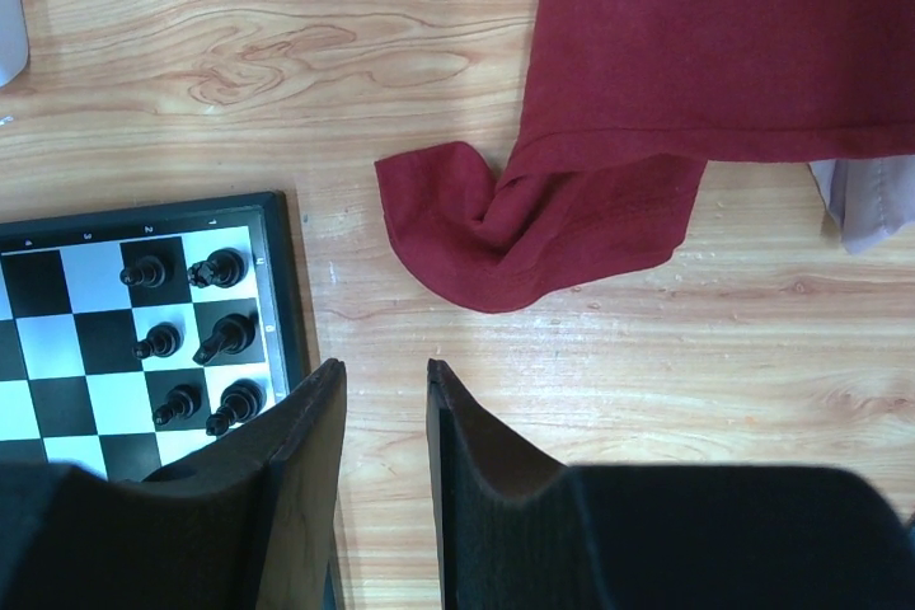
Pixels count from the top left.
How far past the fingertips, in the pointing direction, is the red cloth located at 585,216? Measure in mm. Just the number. 99
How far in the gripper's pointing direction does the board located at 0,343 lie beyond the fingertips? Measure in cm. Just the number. 7.8
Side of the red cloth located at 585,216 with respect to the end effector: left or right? right
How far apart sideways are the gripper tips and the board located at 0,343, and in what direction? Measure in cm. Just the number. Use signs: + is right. -19.9
